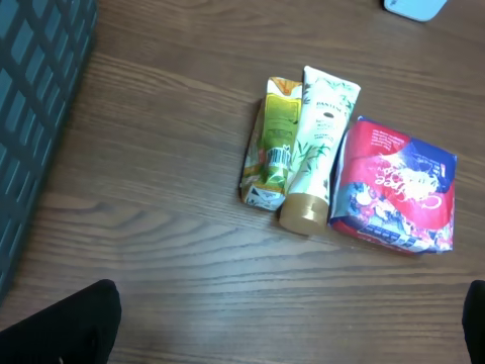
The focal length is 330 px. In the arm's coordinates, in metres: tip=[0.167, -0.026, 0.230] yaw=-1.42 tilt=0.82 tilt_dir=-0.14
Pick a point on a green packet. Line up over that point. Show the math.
Green packet: at (268, 160)
Where the gripper would land: (211, 293)
Offset right in the image ≈ 0.039 m
Offset up in the image ≈ 0.121 m
Image right, in the arm's axes = (cos(yaw), sin(yaw)) = (cos(-1.42), sin(-1.42)) = (0.150, -0.989)
Image up, in the arm's axes = (-sin(yaw), cos(yaw)) = (0.989, 0.150)
Move = offset right * image right + offset up * image up = 0.039 * (0.150, -0.989) + 0.121 * (0.989, 0.150) = (0.126, -0.020) m
New position = tip + move = (0.167, -0.026) + (0.126, -0.020) = (0.293, -0.046) m
Distance to move = sqrt(0.126^2 + (-0.020)^2) = 0.128 m
Already lined up (within 0.02 m)? 0.128 >= 0.02, so no
